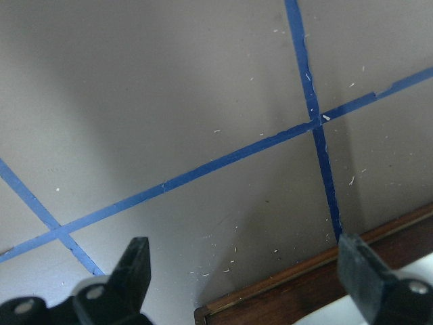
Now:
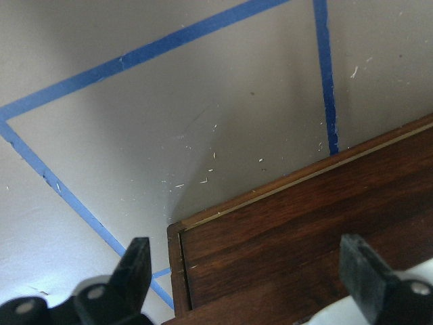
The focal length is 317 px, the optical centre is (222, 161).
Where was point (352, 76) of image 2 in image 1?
[350, 183]
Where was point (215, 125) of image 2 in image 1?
[236, 226]
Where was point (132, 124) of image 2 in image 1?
[168, 230]
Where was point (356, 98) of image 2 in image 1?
[356, 199]
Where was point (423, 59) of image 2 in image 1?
[410, 166]
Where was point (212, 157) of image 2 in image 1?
[233, 251]
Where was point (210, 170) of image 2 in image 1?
[232, 261]
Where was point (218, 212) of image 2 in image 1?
[240, 298]
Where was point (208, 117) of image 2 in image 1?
[231, 221]
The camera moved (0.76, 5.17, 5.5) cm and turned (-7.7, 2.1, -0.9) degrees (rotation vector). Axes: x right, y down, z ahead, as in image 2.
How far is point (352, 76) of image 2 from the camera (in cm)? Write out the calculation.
Same point in image 1: (350, 183)
Lens distortion: small
Corrected for the turn = (350, 183) rotated by (7.7, -2.1, 0.9) degrees = (337, 142)
Shift in y = 142 - 76 = 66 px
Pixels from centre = 142 - 161 = -19 px
Depth = (focal length * move down - pixels from centre * move ahead) / shift = (317 * 5.17 - (-19) * 5.5) / 66 = (1638.89 - (-104.5)) / 66 = 1743.39 / 66 = 26.4 cm
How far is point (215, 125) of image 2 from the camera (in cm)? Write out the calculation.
Same point in image 1: (236, 226)
Lens distortion: small
Corrected for the turn = (236, 226) rotated by (7.7, -2.1, 0.9) degrees = (224, 183)
Shift in y = 183 - 125 = 58 px
Pixels from centre = 183 - 161 = 22 px
Depth = (focal length * move down - pixels from centre * move ahead) / shift = (317 * 5.17 - 22 * 5.5) / 58 = (1638.89 - 121) / 58 = 1517.89 / 58 = 26.2 cm
